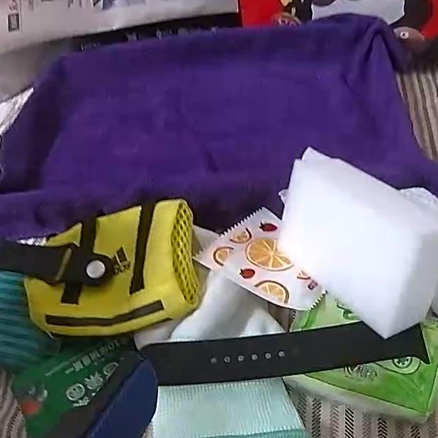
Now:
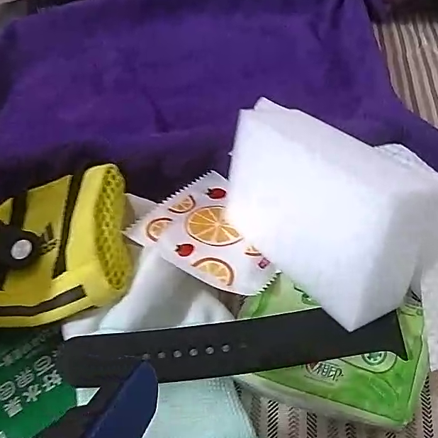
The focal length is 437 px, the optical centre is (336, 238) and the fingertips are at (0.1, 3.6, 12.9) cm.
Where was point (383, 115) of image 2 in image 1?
[407, 164]
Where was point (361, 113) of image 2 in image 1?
[388, 160]
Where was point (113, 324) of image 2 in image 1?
[184, 333]
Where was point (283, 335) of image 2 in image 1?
[327, 343]
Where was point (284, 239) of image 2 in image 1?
[329, 267]
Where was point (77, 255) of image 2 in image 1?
[154, 275]
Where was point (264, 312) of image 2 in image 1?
[312, 325]
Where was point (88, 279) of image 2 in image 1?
[166, 295]
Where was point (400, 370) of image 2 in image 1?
[423, 372]
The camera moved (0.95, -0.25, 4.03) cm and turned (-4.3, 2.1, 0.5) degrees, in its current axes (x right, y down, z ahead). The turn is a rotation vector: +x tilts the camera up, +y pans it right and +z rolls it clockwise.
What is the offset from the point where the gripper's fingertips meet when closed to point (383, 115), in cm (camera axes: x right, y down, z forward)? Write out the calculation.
In image 1: (407, 164)
Lens distortion: too large to triangulate
Depth: about 21.4 cm
Right of the camera: about 2.4 cm
Down from the camera: about -6.2 cm
From the fingertips = (right, down, depth) - fingertips = (2.4, -6.2, 21.4) - (0.1, 3.6, 12.9) = (2.3, -9.8, 8.5) cm
Between the fingers? no
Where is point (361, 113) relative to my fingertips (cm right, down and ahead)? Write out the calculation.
In image 1: (388, 160)
Lens distortion: too large to triangulate
Depth: about 21.6 cm
Right of the camera: about 1.2 cm
Down from the camera: about -6.4 cm
From the fingertips = (right, down, depth) - fingertips = (1.2, -6.4, 21.6) - (0.1, 3.6, 12.9) = (1.1, -10.0, 8.7) cm
Between the fingers? no
